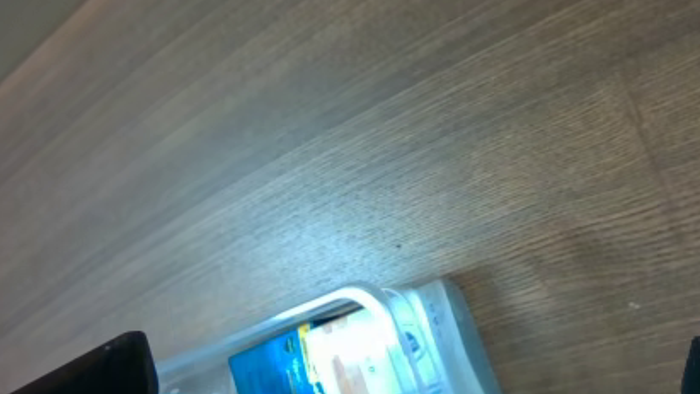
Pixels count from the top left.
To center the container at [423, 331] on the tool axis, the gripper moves 0.7cm left and 13.0cm down.
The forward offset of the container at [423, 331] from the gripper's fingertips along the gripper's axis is 15.2cm.
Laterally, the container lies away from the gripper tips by 0.7cm left.
